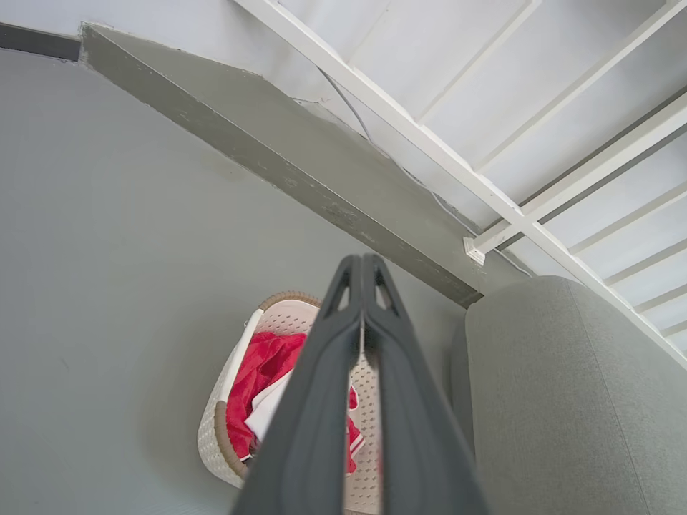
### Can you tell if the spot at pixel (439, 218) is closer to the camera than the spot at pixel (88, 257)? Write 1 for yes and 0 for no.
0

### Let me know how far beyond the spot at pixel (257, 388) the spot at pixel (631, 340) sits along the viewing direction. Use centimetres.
11.9

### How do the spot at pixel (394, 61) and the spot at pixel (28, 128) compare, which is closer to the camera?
spot at pixel (28, 128)

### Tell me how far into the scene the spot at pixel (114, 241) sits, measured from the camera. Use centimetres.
49.2

